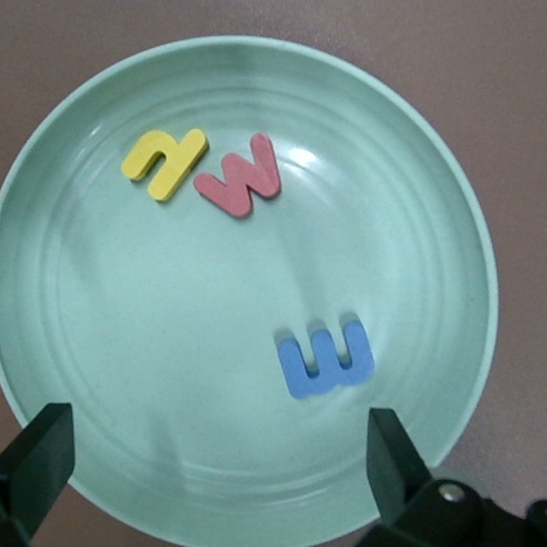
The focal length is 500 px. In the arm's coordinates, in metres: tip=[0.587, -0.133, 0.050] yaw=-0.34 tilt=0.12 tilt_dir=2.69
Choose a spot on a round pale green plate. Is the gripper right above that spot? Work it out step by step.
Round pale green plate: at (136, 308)
Spot straight below the gripper: (242, 379)
Gap right in the picture ≈ -0.047 m
Gap up in the picture ≈ 0.030 m
Picture right, in the arm's axes = (cos(yaw), sin(yaw)) = (cos(-0.34), sin(-0.34)) = (0.943, -0.333)
Picture up, in the arm's axes = (-sin(yaw), cos(yaw)) = (0.333, 0.943)
Move = gap right × picture right + gap up × picture up = -0.047 × (0.943, -0.333) + 0.030 × (0.333, 0.943) = (-0.034, 0.044) m
Target = tip + move = (0.587, -0.133) + (-0.034, 0.044) = (0.553, -0.089) m
Length of the move = √((-0.034)² + 0.044²) = 0.056 m
Lined up (within 0.02 m)? 0.056 ≥ 0.02, so no
